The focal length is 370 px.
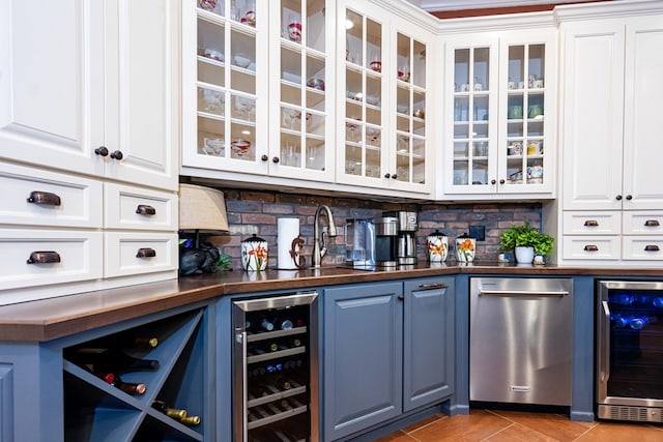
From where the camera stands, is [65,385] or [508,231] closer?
[65,385]

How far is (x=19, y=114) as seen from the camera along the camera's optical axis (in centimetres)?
90

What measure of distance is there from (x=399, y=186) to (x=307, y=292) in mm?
1095

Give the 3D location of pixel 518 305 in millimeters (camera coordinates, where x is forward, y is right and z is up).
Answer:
(2242, 1128, -512)

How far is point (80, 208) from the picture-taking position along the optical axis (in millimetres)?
1072

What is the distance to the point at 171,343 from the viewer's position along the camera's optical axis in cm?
127

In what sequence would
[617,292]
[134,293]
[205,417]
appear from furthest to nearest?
[617,292]
[205,417]
[134,293]

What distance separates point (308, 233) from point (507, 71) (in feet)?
5.77

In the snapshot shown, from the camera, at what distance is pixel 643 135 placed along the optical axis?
7.62 ft

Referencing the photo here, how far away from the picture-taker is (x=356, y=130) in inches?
89.1

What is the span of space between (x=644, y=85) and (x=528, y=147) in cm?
73

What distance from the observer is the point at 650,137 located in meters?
2.31

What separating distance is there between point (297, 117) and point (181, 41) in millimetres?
651

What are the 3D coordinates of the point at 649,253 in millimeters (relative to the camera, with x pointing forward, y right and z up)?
(2312, 1975, -200)

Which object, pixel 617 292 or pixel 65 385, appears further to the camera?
pixel 617 292

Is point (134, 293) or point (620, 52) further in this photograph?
point (620, 52)

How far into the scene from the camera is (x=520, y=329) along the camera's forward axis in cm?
224

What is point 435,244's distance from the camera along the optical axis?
2.67 meters

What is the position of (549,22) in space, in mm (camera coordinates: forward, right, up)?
(2496, 1464, 1336)

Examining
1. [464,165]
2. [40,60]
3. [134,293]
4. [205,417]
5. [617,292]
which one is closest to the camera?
[40,60]

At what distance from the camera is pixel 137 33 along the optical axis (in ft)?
4.19

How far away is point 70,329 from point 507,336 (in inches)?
88.0

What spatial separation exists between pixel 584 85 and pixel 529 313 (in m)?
1.51
